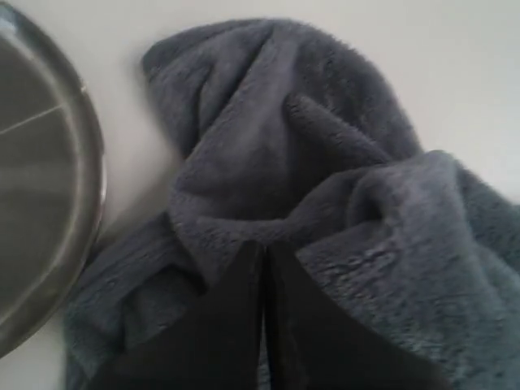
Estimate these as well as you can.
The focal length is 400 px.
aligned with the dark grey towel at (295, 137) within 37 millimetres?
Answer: yes
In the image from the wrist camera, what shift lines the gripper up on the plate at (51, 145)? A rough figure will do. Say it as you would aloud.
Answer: one hundred twenty-eight millimetres left; six millimetres up
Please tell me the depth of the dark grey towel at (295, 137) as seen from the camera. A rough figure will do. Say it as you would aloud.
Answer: two hundred forty-four millimetres
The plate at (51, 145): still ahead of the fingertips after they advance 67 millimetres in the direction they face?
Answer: yes
